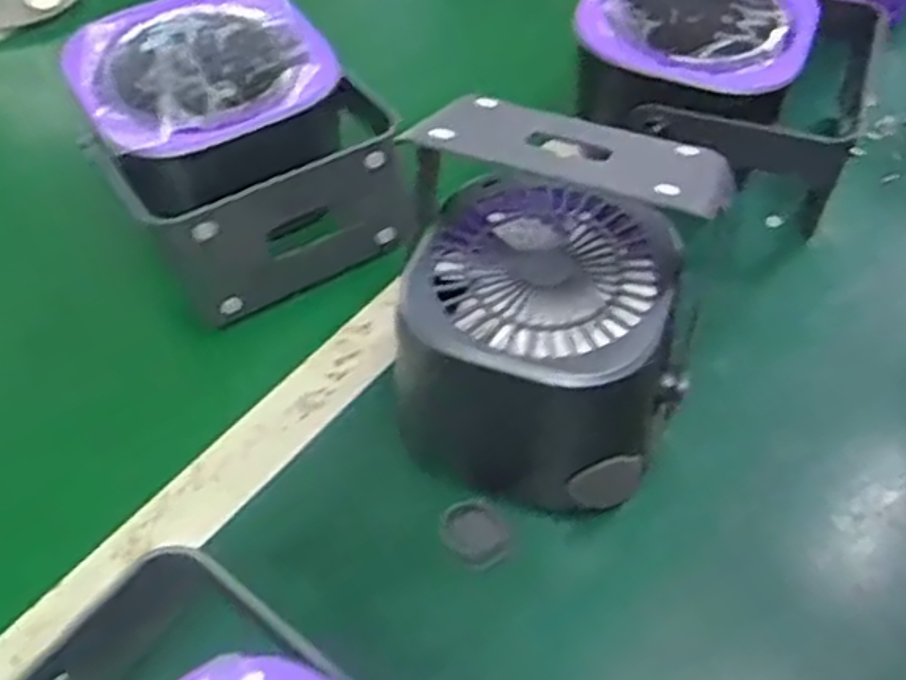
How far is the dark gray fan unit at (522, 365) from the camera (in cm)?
48.2
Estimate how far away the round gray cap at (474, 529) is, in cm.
46.6
